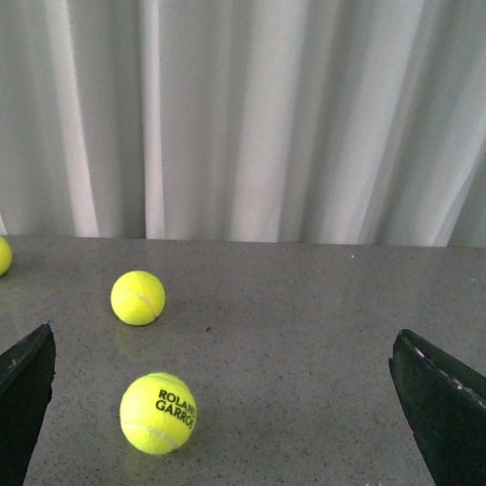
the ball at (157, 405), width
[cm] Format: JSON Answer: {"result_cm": 6.5}
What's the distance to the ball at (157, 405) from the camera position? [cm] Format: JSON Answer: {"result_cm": 33.2}
